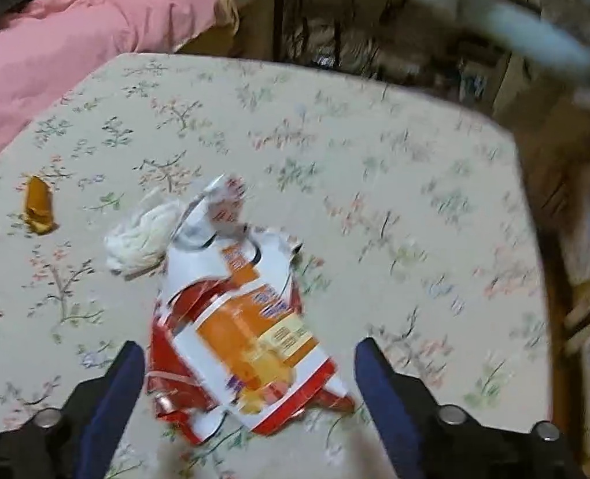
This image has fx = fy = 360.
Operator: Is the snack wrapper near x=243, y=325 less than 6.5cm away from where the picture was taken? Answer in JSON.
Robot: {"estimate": false}
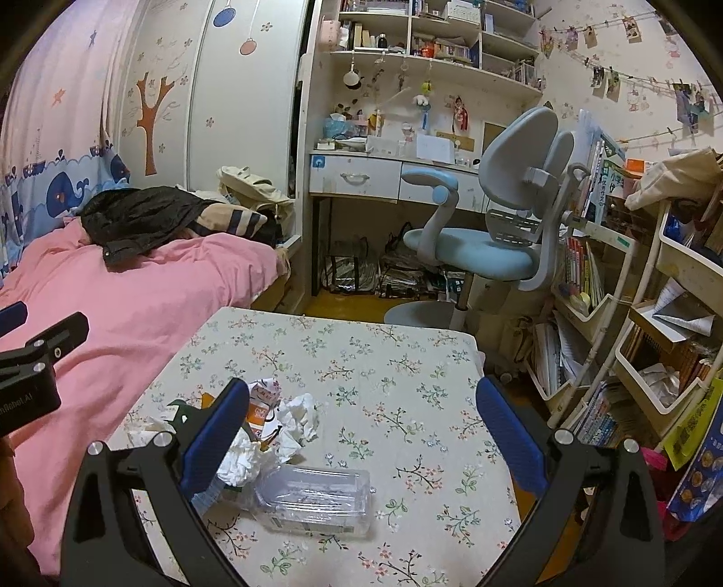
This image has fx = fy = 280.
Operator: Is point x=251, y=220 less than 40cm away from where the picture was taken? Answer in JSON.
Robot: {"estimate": false}
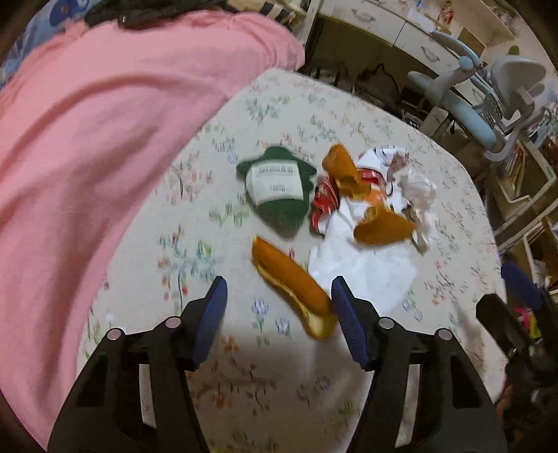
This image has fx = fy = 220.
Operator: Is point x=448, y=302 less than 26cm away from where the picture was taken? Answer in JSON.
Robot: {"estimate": true}
